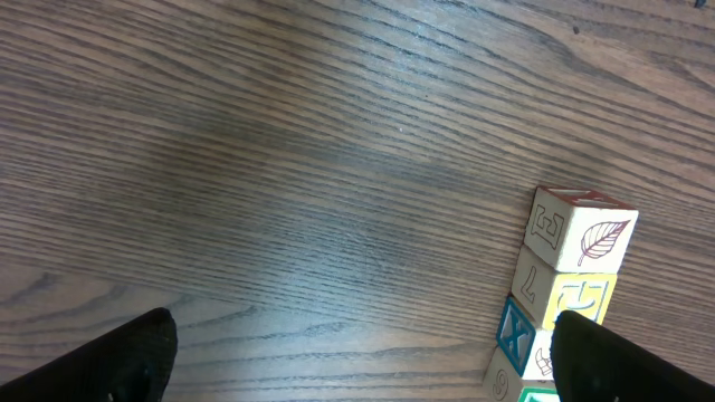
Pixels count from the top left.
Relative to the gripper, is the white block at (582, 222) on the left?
no
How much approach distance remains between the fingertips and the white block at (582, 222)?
Still 61 mm.
